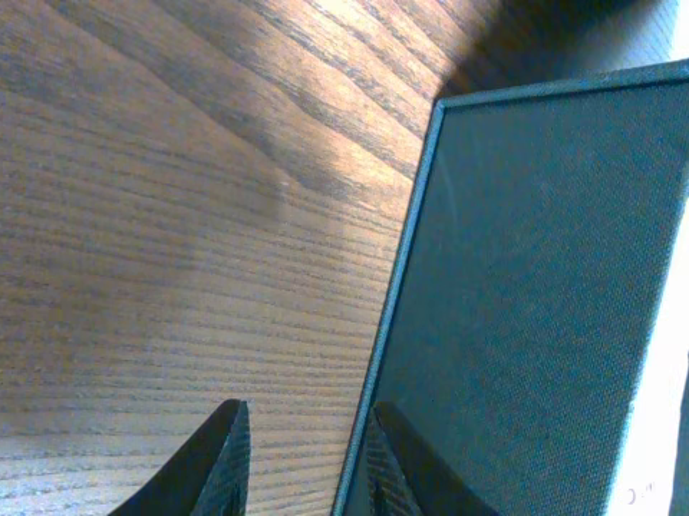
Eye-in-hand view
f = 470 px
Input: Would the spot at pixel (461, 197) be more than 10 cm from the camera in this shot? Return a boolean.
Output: true
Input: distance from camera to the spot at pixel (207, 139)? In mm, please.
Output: About 118 mm.
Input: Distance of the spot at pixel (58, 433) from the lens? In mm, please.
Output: The spot at pixel (58, 433) sits about 105 mm away.
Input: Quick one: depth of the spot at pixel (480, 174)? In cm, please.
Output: About 16.0 cm.
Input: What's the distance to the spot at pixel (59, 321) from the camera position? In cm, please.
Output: Around 10.1 cm.
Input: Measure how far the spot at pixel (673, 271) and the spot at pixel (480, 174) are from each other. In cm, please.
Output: It's about 6.1 cm.
